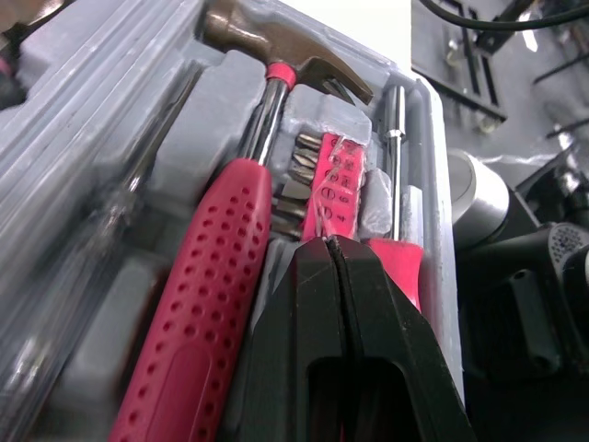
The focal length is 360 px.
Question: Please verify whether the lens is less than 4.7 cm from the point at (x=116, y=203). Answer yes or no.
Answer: No

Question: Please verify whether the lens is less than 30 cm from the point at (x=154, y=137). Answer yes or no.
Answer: Yes

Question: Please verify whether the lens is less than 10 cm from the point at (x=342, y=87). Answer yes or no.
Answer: No

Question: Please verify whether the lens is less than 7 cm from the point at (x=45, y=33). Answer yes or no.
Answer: No

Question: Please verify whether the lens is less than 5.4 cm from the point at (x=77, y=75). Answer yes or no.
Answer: No

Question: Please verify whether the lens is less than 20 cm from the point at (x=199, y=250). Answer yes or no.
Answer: Yes

